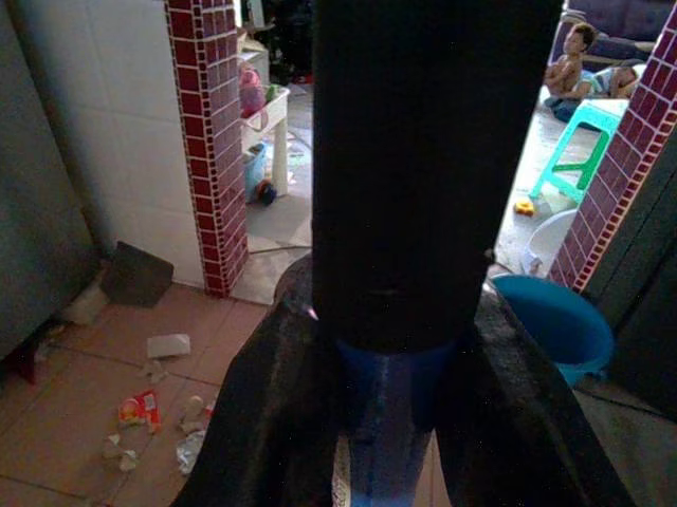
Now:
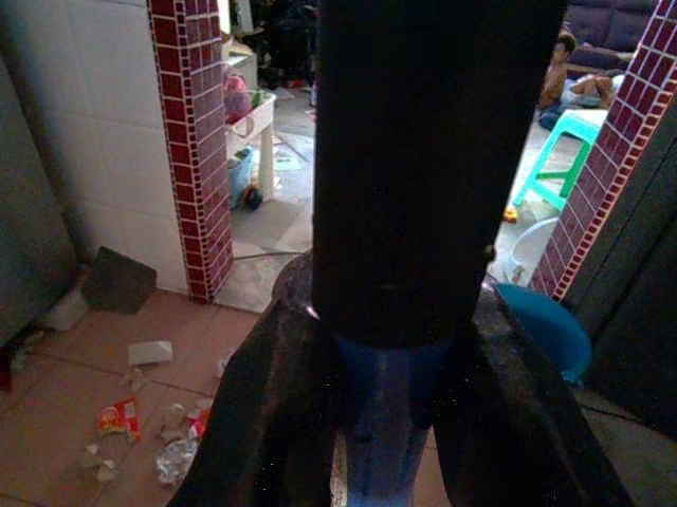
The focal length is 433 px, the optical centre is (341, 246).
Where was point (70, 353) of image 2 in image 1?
[90, 346]
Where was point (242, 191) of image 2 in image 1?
[256, 186]
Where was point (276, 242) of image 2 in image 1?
[290, 236]
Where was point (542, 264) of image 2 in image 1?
[560, 256]
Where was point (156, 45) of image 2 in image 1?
[172, 39]
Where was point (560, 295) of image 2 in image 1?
[580, 286]
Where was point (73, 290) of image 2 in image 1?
[93, 285]
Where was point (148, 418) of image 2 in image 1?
[168, 410]
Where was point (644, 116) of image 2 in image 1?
[670, 101]
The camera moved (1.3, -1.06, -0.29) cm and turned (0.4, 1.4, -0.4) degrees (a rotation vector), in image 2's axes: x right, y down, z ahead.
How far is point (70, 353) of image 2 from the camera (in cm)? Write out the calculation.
Match in image 1: (90, 346)
Lens distortion: small
Corrected for the turn = (90, 346) rotated by (-0.4, -1.4, 0.4) degrees = (75, 349)
Disparity in x = 75 − 70 = 5 px, too small to triangulate
Estimated depth ≈ 100.1 cm
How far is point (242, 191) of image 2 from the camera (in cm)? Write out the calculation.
Match in image 1: (256, 186)
Lens distortion: small
Corrected for the turn = (256, 186) rotated by (-0.4, -1.4, 0.4) degrees = (245, 188)
Disparity in x = 245 − 242 = 3 px, too small to triangulate
Estimated depth ≈ 158.1 cm
